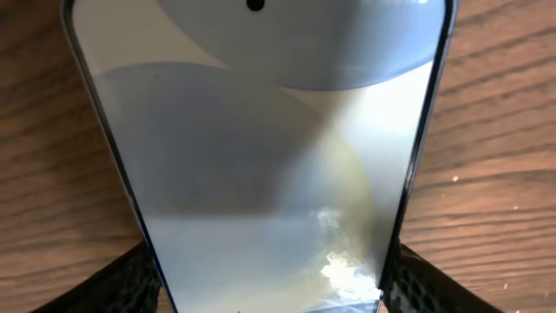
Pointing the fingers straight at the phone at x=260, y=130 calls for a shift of 0 cm to the left and 5 cm up.
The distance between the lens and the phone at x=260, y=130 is 7 cm.
